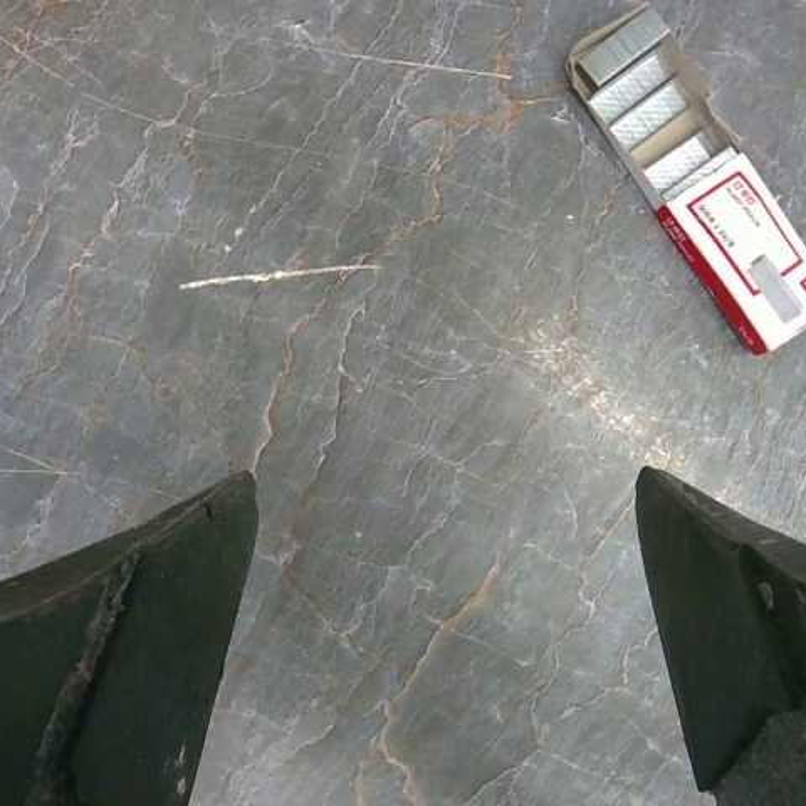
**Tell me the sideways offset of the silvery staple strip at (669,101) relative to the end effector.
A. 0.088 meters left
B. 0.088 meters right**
B

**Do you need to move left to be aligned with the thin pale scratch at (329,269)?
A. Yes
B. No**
A

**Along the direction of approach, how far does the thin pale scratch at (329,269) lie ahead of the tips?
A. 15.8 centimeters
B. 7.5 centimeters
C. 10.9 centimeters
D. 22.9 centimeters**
C

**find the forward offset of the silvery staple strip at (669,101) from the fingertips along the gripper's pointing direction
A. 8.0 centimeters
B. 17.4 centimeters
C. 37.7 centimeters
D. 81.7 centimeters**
B

